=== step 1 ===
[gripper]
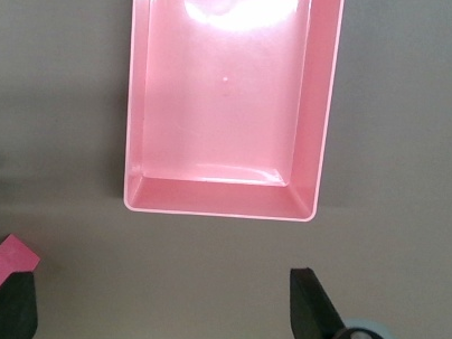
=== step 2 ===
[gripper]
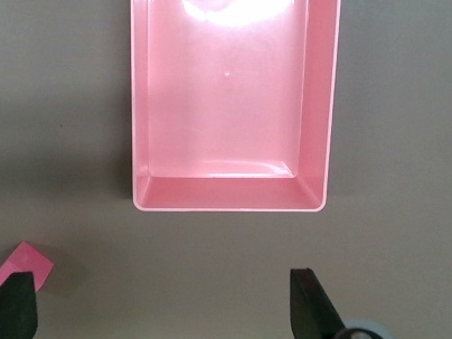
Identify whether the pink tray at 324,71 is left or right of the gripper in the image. right
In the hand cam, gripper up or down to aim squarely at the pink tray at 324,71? up
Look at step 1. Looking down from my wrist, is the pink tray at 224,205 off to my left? no
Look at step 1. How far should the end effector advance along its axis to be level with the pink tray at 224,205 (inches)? 15.6 inches
